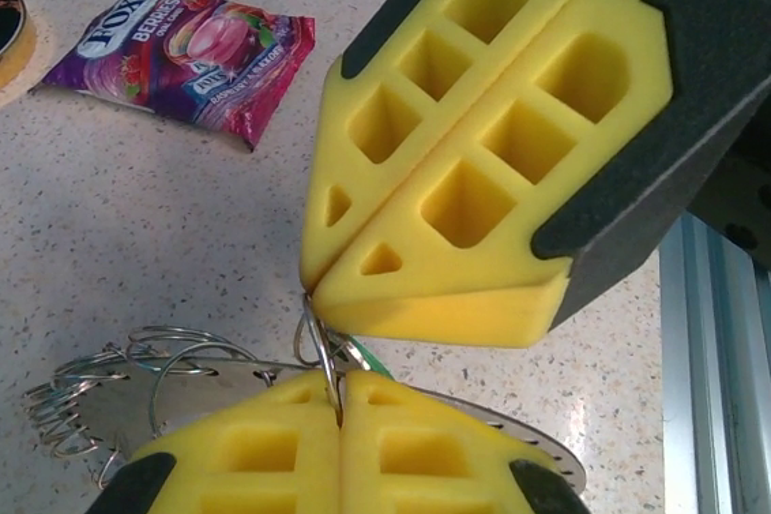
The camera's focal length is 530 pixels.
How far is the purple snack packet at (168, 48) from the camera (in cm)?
37.3
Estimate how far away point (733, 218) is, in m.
0.105
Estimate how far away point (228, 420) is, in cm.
7.2
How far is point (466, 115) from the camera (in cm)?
7.6
